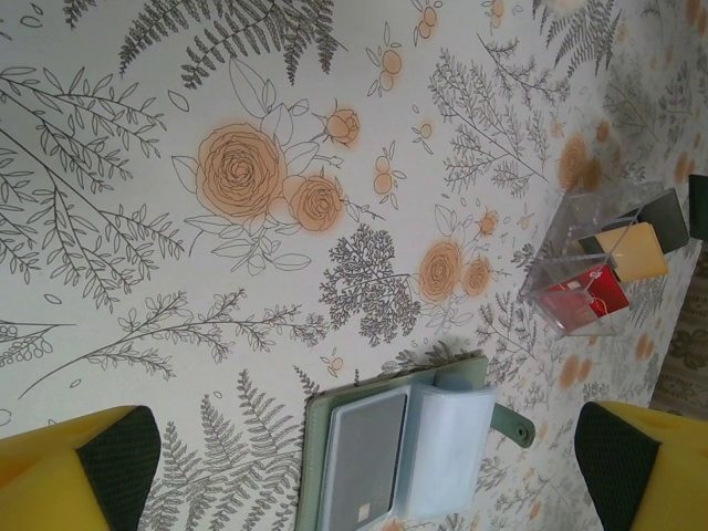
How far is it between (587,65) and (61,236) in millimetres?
376

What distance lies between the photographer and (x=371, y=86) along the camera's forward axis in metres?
0.214

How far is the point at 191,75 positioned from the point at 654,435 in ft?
0.578

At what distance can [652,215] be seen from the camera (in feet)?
1.092

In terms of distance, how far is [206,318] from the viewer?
0.612ft

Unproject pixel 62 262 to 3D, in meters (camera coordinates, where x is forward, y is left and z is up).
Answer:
(0.149, 0.103, 0.001)

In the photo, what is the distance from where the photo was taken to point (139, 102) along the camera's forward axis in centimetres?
15.3

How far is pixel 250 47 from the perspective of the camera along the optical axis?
17.3cm

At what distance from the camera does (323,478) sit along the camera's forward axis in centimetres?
24.3

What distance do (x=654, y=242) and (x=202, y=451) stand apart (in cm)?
34.3

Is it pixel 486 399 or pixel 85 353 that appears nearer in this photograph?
pixel 85 353

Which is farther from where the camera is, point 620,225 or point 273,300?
point 620,225

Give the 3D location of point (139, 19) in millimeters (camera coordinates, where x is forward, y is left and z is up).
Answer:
(148, 76, 86)

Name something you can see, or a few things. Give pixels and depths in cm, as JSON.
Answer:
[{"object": "dark card", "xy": [360, 465], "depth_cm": 25.6}]

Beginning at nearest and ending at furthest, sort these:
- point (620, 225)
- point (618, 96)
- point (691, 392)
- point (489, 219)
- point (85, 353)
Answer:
point (85, 353), point (489, 219), point (620, 225), point (618, 96), point (691, 392)

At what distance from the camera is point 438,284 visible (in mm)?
281

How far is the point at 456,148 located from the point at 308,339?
0.476ft

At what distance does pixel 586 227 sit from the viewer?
1.114 feet
